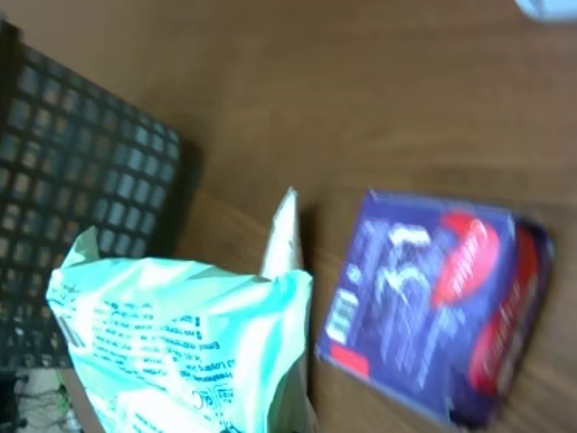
Between the grey plastic grid-walled basket and the purple packet, the lens is nearest to the purple packet.
The real-world width of the purple packet is close to 123mm.
